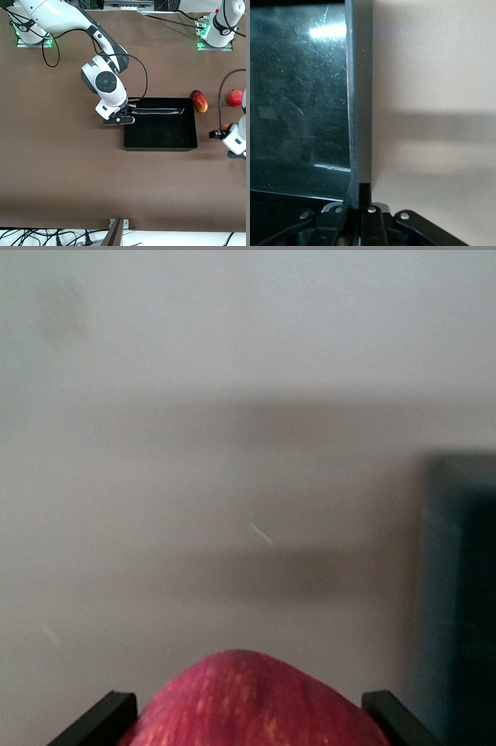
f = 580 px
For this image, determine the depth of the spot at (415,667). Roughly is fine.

351 mm

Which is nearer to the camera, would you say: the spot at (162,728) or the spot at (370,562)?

the spot at (162,728)

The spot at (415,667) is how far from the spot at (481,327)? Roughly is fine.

202 mm

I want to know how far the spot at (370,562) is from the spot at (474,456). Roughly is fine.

84 mm

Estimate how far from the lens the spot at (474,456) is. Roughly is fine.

307 mm

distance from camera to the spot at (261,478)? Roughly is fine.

325 mm

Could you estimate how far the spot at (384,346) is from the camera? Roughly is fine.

297 mm

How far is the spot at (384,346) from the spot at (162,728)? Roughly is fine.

239 mm

